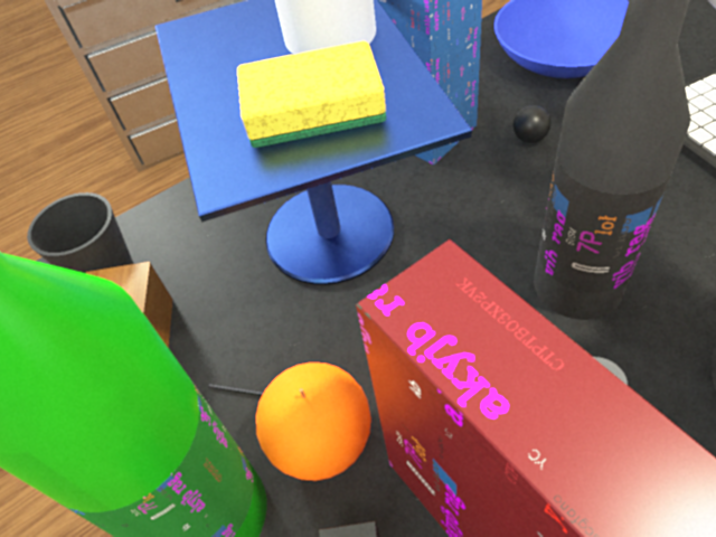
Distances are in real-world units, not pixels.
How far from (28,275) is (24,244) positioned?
1538 millimetres

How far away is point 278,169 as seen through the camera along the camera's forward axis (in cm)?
38.9

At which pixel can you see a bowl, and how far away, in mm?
(559, 34), 758 mm

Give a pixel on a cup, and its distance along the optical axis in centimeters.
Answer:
[75,231], 58.0 centimeters

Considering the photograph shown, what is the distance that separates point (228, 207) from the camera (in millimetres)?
375

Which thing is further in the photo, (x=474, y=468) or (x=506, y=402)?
(x=474, y=468)

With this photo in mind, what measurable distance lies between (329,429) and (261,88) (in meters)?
0.23

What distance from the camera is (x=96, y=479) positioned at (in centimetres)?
27.2

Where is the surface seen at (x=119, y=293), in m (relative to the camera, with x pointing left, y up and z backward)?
(0.107, -0.011, -0.274)

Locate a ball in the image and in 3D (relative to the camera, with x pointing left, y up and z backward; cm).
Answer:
(531,124), at (-17.9, 14.8, -62.0)

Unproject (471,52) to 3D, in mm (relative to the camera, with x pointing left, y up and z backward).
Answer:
(-111, 212, -592)

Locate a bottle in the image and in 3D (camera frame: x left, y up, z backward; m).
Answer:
(71, 388), at (0.112, -0.047, -0.238)

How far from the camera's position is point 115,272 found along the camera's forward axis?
529 mm

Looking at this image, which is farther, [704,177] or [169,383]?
[704,177]

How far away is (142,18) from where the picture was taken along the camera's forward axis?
1417mm

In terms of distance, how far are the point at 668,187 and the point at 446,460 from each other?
0.42m

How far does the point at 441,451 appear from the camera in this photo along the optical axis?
0.31 m

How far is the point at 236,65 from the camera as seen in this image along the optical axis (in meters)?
0.47

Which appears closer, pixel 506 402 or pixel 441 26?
pixel 506 402

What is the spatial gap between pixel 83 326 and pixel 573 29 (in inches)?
28.15

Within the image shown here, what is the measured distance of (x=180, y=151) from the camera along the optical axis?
170.8 centimetres
